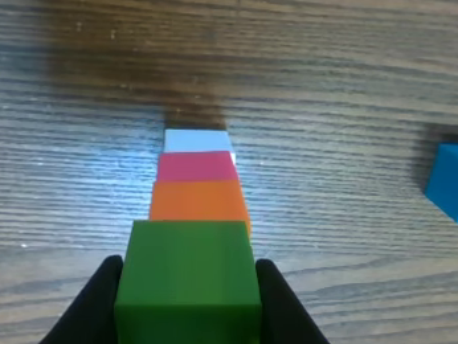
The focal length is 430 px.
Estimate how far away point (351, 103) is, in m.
0.179
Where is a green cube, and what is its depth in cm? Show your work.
Position in the image: (187, 303)
Endpoints: (115, 302), (260, 302)
Apparent span = 260 − 115 = 145 px
Real span ≈ 2.5 cm
Depth = focal length × real span / apparent span = 430 × 2.5 / 145 = 7.4 cm
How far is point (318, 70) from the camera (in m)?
0.173
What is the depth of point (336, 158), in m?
0.187
